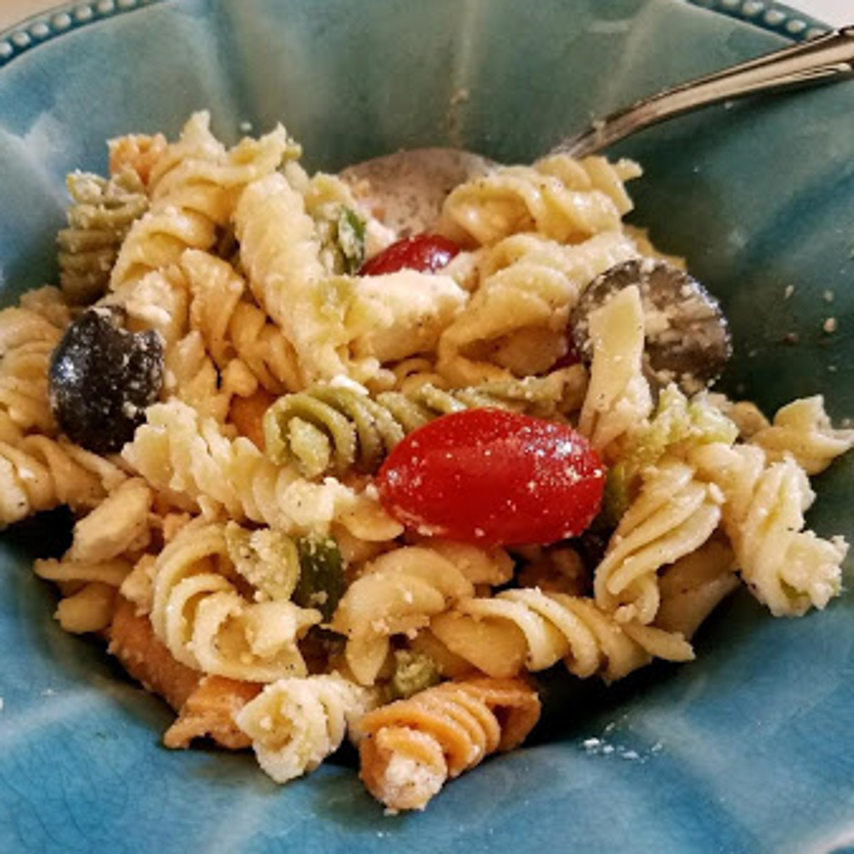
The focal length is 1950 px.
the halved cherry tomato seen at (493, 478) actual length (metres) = 0.028
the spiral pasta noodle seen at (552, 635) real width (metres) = 0.009
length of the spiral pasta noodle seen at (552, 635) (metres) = 0.032
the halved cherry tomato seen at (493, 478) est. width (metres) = 0.017
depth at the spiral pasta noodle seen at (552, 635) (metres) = 0.241
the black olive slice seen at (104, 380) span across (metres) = 0.015
